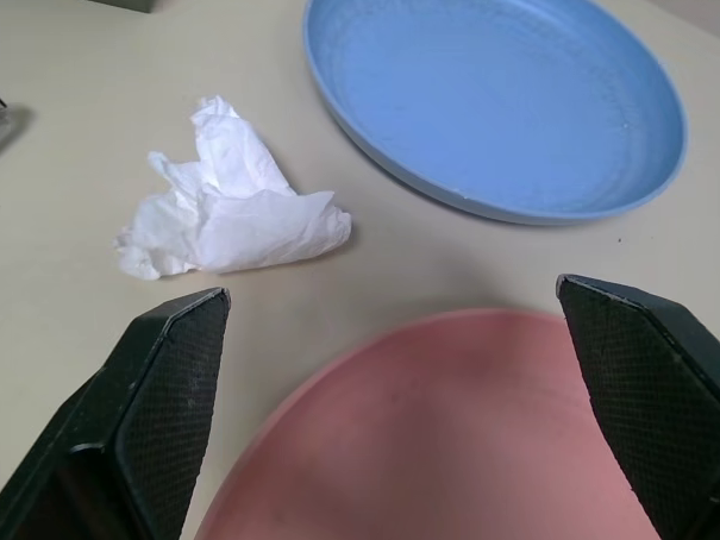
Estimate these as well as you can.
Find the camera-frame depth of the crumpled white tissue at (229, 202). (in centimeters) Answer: 16.0 cm
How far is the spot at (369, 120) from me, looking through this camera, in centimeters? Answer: 21.6 cm
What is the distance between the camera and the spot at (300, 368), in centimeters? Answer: 15.2 cm
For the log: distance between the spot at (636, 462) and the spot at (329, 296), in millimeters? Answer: 112 mm
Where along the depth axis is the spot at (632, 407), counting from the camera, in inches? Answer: 3.0 in
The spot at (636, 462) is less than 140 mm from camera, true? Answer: yes
